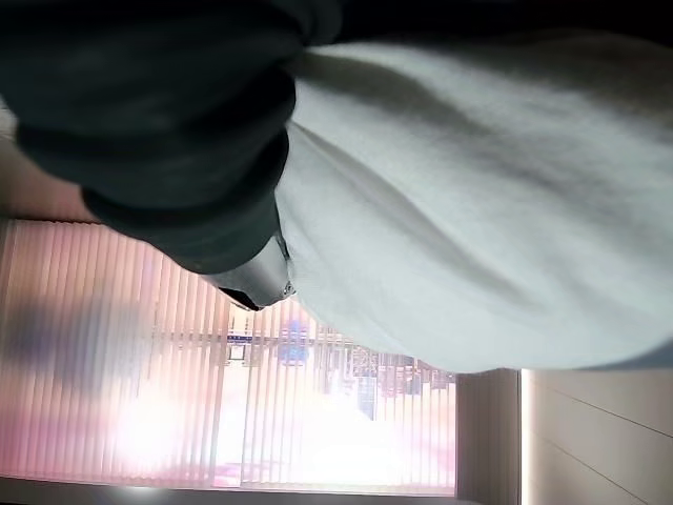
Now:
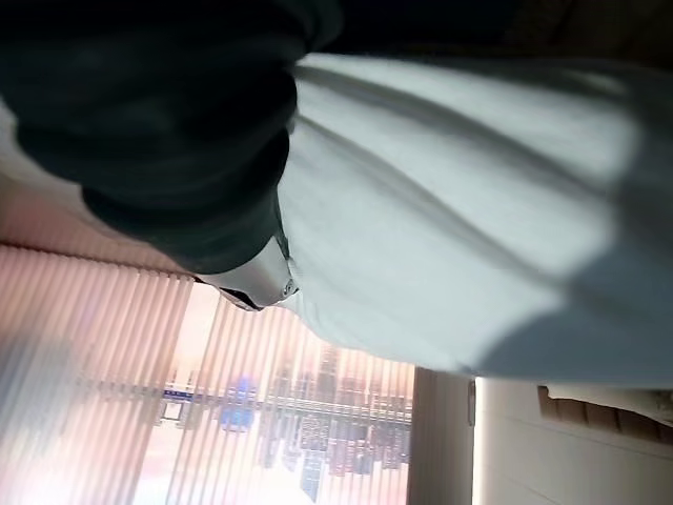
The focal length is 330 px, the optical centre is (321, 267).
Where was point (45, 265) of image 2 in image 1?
[99, 237]
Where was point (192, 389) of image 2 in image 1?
[251, 333]
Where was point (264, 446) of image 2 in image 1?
[321, 376]
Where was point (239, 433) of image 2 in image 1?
[297, 367]
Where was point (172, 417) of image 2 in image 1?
[238, 357]
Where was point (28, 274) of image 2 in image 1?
[87, 245]
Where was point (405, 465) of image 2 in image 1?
[452, 385]
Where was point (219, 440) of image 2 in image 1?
[281, 373]
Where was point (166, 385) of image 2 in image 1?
[228, 331]
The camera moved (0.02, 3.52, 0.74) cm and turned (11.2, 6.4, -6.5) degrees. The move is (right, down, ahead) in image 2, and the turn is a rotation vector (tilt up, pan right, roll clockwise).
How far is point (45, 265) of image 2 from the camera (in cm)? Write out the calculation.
In image 1: (99, 237)
Lens distortion: small
Without the rotation = (99, 237) rotated by (-11.2, -6.4, 6.5) degrees = (44, 273)
Disparity in y = 273 − 265 = 8 px, too small to triangulate
Estimated depth ≈ 150.4 cm
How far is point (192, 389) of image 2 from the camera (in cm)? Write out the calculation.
In image 1: (251, 333)
Lens distortion: small
Without the rotation = (251, 333) rotated by (-11.2, -6.4, 6.5) degrees = (194, 396)
Disparity in y = 396 − 389 = 7 px, too small to triangulate
Estimated depth ≈ 151.2 cm
